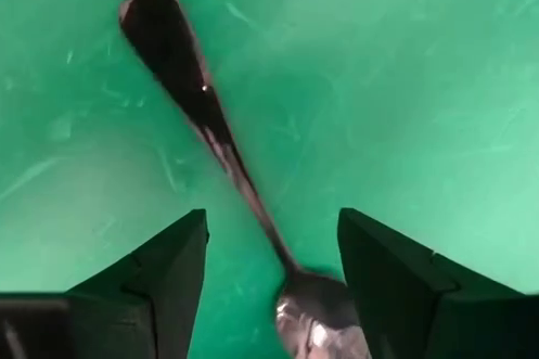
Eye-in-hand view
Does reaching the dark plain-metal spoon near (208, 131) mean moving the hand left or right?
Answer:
From what I can see, left.
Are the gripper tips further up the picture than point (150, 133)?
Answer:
No.
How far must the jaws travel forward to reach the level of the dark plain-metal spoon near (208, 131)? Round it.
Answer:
Approximately 0.02 meters.
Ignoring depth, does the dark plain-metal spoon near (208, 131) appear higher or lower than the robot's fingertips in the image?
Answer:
The dark plain-metal spoon near (208, 131) is higher in the image.
